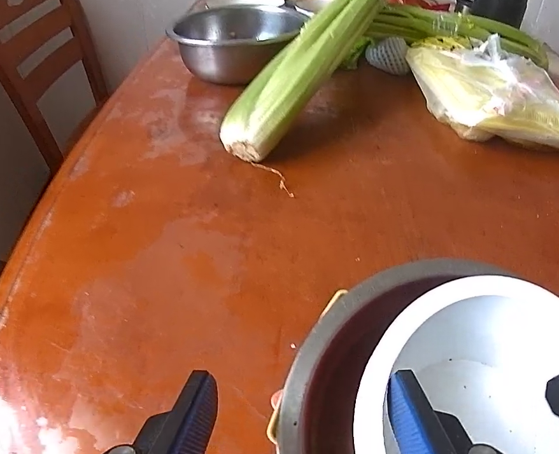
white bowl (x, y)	<488, 375>
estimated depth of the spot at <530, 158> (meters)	0.359
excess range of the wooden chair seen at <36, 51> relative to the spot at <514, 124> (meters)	0.490
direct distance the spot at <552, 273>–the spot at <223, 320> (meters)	0.248
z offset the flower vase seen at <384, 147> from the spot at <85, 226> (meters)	No flower vase visible
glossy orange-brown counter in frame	Yes
